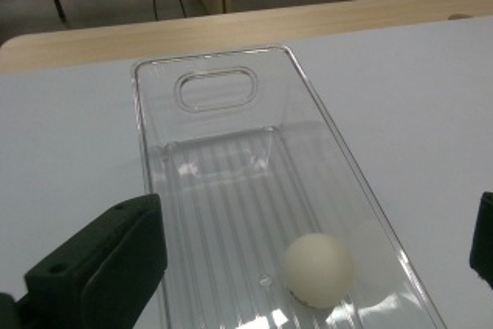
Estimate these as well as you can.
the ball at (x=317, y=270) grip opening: 38 mm
